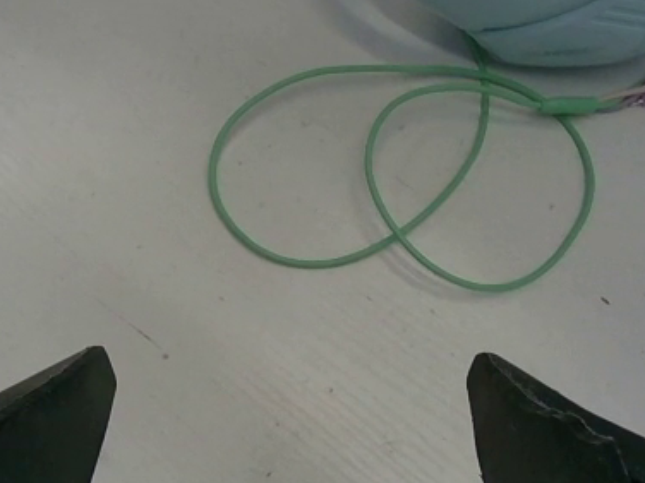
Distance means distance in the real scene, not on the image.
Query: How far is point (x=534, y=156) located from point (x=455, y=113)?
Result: 44 mm
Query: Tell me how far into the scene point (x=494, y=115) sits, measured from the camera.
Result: 343 mm
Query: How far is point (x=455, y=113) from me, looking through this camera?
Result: 342 mm
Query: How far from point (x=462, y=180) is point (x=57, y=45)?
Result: 212 mm
